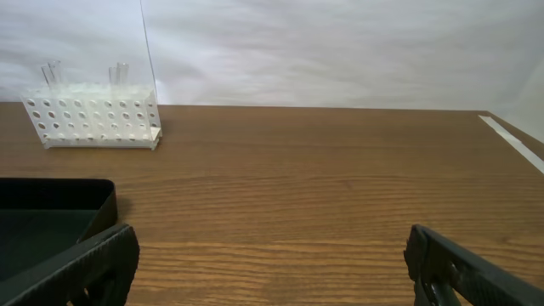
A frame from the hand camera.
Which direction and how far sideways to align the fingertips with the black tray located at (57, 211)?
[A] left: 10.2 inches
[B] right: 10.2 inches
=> [A]
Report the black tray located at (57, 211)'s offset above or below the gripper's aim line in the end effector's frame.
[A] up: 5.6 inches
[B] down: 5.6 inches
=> [B]
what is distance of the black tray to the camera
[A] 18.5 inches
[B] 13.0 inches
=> [B]
